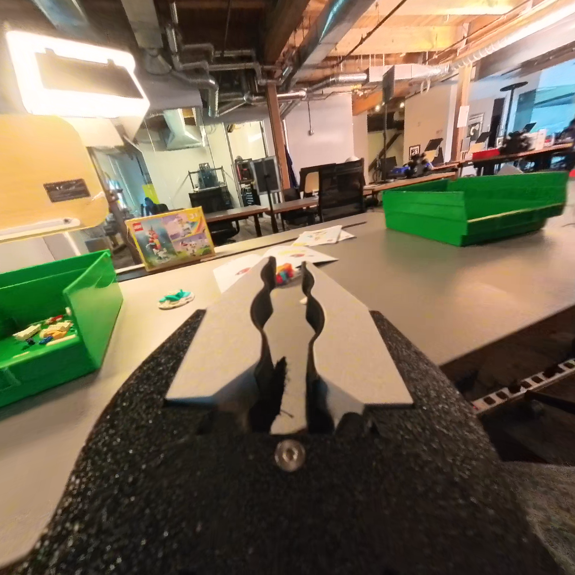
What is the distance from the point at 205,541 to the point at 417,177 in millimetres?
4003

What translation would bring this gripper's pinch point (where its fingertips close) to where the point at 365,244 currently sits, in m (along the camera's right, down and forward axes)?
(0.190, -0.091, 0.438)

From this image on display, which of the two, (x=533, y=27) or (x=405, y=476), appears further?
(x=533, y=27)

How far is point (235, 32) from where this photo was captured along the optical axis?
4.10m

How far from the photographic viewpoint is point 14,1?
8.546 feet

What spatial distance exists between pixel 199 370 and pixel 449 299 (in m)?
0.33

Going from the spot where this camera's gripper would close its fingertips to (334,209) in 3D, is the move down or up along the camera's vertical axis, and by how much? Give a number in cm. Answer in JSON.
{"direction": "up", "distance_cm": 75.8}

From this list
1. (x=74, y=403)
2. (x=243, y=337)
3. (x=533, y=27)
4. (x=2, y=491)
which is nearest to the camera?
(x=243, y=337)

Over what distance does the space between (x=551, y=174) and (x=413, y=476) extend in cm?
67.1

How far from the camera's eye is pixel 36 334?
404 millimetres

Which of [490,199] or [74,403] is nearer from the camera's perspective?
[74,403]

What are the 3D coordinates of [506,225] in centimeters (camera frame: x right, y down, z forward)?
(40.5, -11.5, 44.7)

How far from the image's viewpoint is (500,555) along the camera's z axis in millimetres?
38

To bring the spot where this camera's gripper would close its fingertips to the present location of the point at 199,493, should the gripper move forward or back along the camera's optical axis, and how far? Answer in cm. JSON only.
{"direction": "back", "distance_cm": 10.8}

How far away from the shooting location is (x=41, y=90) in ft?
1.50

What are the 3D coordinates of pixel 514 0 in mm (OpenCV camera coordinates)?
(3945, -5004, 4201)

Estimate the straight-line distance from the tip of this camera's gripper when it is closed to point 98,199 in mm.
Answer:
591

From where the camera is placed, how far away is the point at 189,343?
8.0 cm

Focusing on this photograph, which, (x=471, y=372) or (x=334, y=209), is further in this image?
(x=334, y=209)

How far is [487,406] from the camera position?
878 millimetres

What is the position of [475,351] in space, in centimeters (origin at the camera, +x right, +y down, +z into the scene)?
(17.3, 5.9, 22.2)

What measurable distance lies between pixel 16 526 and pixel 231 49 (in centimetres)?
596.2

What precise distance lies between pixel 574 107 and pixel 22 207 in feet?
24.90

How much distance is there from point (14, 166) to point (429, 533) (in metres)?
0.77

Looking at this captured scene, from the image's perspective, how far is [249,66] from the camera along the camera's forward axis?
4.13 m

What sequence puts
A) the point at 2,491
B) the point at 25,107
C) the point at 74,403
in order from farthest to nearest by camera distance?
the point at 25,107
the point at 74,403
the point at 2,491

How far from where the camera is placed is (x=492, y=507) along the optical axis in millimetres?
46
